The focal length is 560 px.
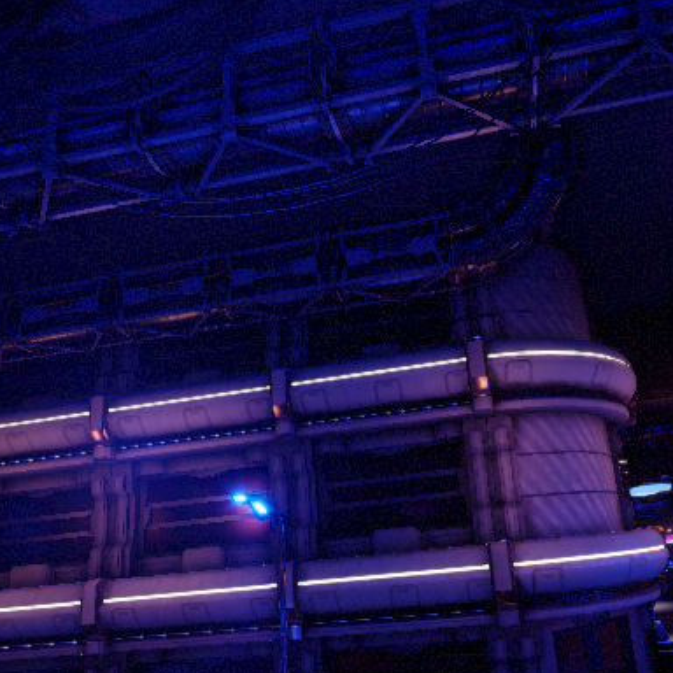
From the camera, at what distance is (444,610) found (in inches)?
450

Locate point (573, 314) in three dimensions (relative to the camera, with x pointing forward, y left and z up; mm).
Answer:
(14598, -6435, 575)

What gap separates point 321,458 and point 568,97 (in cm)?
965

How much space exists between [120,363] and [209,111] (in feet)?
34.9

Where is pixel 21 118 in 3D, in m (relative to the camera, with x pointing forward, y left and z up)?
(11.43, 5.35, 3.66)

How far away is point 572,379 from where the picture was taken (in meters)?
12.6

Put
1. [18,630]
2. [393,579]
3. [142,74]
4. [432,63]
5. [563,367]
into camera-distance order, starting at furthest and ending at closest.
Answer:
[18,630] > [563,367] > [393,579] > [142,74] > [432,63]

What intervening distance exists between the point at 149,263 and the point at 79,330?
3.38 metres

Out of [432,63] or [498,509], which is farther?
[498,509]

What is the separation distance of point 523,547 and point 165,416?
932cm

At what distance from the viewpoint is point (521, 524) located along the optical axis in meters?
11.9

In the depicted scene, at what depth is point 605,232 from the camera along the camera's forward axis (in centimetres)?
1502

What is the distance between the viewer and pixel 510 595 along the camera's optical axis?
35.1 feet

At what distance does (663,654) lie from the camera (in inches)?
644

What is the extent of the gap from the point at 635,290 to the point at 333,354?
35.9 feet

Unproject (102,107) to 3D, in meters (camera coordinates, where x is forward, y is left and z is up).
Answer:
(7.35, 2.58, 2.53)

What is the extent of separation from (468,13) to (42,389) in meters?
15.1

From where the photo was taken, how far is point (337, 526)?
13.7m

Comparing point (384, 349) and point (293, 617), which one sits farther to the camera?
point (384, 349)

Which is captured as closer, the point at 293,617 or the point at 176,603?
the point at 293,617

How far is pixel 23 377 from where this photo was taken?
1813 centimetres

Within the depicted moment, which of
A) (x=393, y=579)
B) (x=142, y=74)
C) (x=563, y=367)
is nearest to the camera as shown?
(x=142, y=74)

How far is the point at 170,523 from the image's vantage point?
49.4 ft
